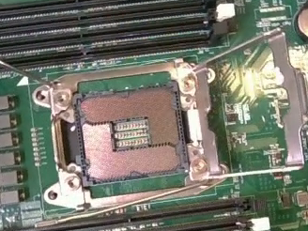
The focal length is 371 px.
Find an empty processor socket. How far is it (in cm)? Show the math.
Pixel: (130, 132)
Opposite edges: (79, 139), (183, 126)
Apparent size = √((183 − 79)² + (139 − 126)²) = 105 px
Physical size ≈ 5.8 cm
Distance = focal length × physical size / apparent size = 371 × 5.8 / 105 = 20.5 cm
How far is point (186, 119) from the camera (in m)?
0.210
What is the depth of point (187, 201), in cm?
20.8
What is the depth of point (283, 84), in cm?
15.8
